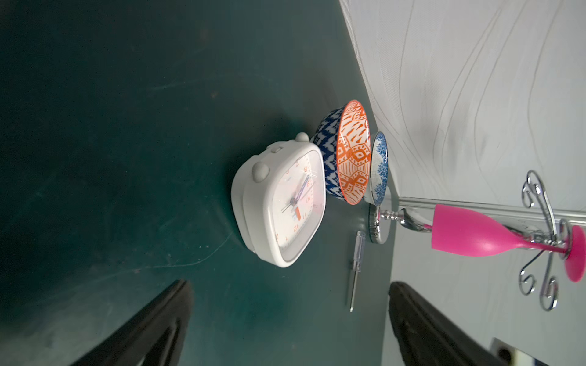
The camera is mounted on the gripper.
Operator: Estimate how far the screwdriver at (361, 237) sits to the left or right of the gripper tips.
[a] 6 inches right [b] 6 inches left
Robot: a
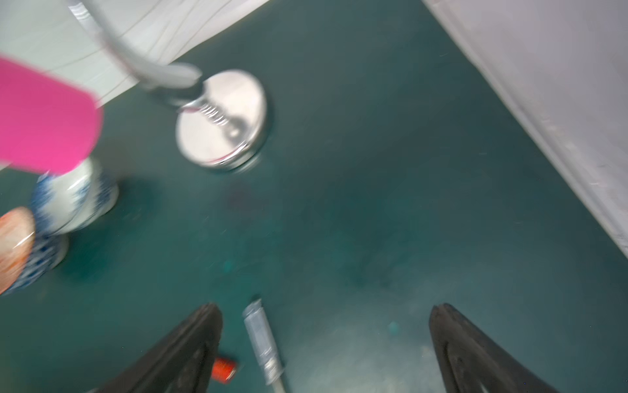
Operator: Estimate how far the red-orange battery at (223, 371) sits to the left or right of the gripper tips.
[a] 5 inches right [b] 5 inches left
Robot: b
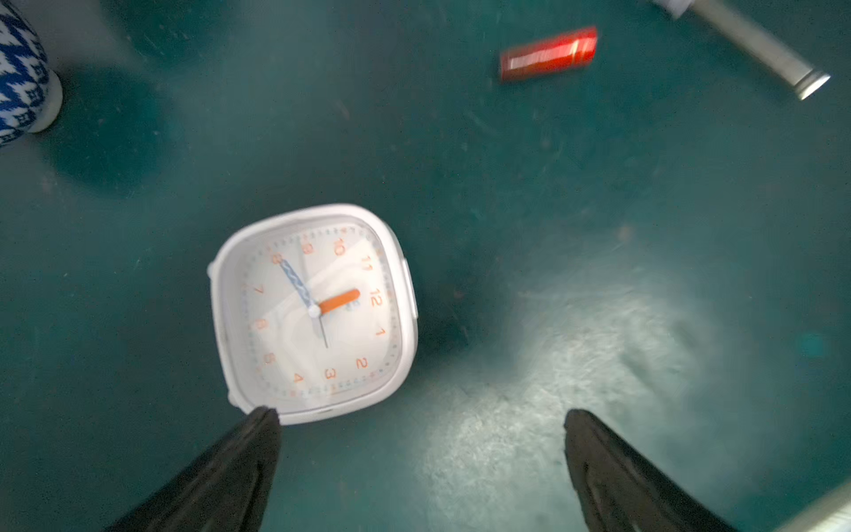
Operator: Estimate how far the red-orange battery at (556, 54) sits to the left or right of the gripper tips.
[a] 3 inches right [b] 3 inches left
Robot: a
